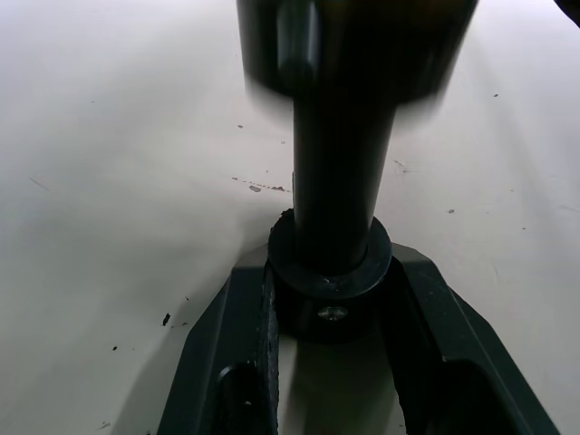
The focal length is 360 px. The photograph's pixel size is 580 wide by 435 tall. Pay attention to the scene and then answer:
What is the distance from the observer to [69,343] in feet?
0.29

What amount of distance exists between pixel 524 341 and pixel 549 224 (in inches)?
1.89

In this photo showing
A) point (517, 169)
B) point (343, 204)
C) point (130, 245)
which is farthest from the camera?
point (517, 169)

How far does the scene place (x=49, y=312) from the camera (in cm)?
9.6

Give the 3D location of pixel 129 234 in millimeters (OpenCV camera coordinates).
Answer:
(-52, 6, 115)

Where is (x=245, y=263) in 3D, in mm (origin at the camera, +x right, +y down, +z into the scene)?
(-10, 11, 79)

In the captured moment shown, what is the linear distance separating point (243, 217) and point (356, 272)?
0.174 feet

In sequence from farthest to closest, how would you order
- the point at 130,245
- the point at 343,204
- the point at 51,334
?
the point at 130,245
the point at 51,334
the point at 343,204

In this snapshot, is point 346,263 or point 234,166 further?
point 234,166

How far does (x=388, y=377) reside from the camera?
8.5cm

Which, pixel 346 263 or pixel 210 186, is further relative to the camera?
pixel 210 186

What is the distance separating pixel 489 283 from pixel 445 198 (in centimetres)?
3.5

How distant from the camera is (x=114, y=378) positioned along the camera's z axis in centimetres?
8.4

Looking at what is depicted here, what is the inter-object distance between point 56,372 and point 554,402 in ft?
0.39

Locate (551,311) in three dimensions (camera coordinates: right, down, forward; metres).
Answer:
(0.071, 0.026, 0.096)

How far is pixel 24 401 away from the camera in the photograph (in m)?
0.08

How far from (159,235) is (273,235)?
0.05 metres

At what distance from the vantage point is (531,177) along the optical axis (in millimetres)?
133

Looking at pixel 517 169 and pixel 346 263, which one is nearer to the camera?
pixel 346 263

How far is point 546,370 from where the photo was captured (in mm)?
85

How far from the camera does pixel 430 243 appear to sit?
0.369ft

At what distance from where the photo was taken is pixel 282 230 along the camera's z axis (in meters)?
0.08

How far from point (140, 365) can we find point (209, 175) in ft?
0.23
